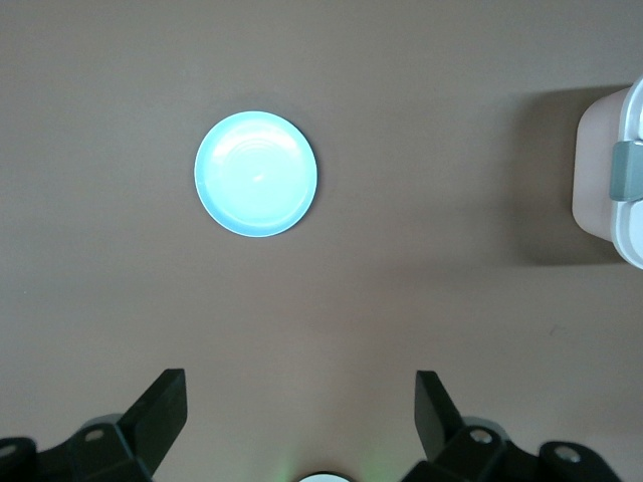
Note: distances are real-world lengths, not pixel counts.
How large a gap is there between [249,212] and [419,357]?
36.3cm

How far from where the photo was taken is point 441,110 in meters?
0.560

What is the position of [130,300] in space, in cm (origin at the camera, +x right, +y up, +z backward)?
(-32.6, -9.3, -64.9)

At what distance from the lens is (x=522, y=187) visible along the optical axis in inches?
22.66

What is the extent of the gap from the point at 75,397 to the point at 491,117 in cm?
83.8

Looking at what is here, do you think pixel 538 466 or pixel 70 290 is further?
pixel 70 290

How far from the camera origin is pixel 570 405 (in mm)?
644

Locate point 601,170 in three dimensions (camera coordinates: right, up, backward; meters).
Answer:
(0.342, 0.093, -0.477)

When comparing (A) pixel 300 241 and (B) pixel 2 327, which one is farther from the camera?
(B) pixel 2 327

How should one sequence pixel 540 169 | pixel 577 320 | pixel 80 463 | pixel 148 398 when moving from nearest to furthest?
1. pixel 80 463
2. pixel 148 398
3. pixel 540 169
4. pixel 577 320

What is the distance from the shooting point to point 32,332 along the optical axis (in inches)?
26.45

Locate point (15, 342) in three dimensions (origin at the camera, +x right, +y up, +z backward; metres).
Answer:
(-0.543, -0.172, -0.678)

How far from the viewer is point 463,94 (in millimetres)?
554

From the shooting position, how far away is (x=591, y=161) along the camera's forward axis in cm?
50.4

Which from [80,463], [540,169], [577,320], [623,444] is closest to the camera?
[80,463]

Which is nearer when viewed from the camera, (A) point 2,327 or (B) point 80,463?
(B) point 80,463

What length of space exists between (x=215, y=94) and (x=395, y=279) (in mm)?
391

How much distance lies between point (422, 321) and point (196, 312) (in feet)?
1.220

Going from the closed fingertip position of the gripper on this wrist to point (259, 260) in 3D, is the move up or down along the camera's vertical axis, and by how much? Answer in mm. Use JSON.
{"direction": "up", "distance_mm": 38}

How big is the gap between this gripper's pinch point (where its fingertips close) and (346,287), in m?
0.461

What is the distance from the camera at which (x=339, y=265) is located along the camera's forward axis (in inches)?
24.27

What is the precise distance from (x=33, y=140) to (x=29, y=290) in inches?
9.92

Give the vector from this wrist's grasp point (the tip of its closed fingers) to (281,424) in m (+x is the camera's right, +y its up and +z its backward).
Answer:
(-0.065, -0.252, -0.517)

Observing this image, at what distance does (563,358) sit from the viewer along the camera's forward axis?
628 millimetres

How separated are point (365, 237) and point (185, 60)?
0.373 m

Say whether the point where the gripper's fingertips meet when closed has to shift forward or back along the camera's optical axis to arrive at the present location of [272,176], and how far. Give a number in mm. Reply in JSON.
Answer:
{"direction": "forward", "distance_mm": 423}

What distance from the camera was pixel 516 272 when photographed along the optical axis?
1.977 ft
